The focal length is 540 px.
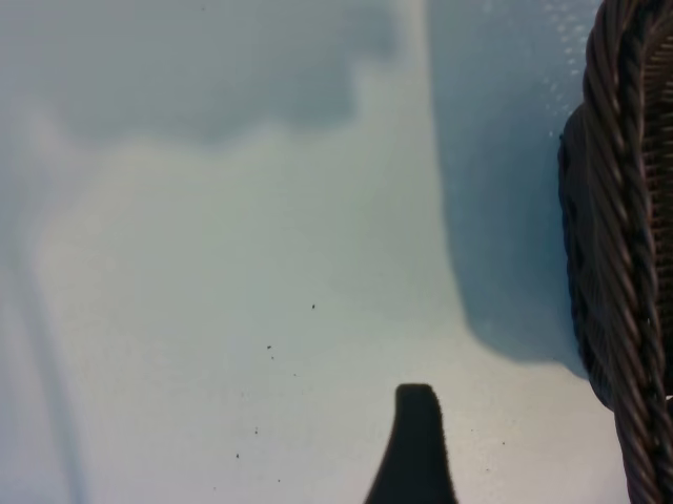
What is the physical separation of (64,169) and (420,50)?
18.7 cm

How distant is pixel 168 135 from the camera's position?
0.270 meters

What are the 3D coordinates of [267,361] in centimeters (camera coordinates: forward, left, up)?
(28.1, 3.9, -6.4)

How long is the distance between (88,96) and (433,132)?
0.565ft

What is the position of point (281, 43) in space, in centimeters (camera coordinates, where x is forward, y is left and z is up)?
(27.4, 3.1, 9.8)

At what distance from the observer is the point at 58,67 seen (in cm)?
26.3

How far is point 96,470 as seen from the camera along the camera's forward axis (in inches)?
10.79

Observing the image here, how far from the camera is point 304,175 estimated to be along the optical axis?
0.278m

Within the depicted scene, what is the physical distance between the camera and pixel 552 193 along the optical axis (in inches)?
11.55

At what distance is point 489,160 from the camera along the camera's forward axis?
0.289 m

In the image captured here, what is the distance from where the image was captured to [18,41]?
260mm

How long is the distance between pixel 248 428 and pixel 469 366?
0.121m

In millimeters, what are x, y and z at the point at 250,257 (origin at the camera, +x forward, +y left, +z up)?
(277, 47, -10)

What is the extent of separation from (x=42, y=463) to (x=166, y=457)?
0.059 metres

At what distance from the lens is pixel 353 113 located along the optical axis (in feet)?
0.918

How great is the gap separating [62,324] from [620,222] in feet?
0.824

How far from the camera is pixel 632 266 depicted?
18.8cm

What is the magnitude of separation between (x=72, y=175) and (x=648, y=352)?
0.259 m
